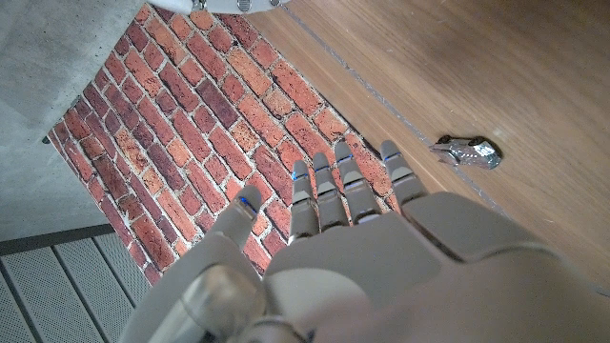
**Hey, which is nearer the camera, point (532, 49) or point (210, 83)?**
point (532, 49)

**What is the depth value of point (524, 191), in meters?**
0.212

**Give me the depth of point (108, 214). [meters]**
0.756

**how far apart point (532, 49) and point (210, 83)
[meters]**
0.744

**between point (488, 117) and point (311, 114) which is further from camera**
point (311, 114)

